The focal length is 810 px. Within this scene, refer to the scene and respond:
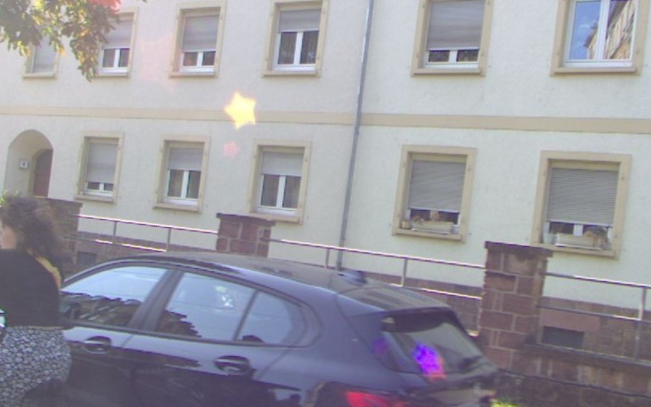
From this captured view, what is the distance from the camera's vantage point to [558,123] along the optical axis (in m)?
14.4

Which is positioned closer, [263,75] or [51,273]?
[51,273]

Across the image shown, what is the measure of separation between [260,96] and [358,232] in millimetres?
3837

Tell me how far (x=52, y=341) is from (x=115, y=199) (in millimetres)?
16761

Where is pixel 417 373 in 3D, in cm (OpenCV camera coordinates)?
(46, 83, 404)

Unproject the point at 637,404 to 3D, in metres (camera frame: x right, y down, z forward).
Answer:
(2.91, 1.80, 7.53)

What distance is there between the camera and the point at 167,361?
436 centimetres

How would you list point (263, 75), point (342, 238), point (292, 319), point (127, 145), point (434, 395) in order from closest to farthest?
point (434, 395) < point (292, 319) < point (342, 238) < point (263, 75) < point (127, 145)

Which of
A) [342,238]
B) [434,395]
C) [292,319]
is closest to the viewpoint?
[434,395]

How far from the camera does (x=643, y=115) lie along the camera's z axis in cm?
1367

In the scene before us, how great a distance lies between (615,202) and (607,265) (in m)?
1.03

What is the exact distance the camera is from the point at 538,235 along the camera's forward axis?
14.4 meters

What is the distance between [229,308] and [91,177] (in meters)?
16.9

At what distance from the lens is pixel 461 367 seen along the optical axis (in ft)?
14.5

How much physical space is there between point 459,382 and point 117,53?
1782 centimetres

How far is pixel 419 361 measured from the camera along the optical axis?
4209 millimetres

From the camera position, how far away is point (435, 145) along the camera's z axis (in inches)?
611

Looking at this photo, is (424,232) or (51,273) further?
(424,232)

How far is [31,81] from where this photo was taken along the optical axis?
2145 cm

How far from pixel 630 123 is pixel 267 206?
25.3 feet

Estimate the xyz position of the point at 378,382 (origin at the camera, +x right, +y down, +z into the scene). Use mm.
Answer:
(250, 824, 3804)

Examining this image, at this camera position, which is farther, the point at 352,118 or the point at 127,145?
the point at 127,145

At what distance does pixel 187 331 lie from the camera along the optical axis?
464cm
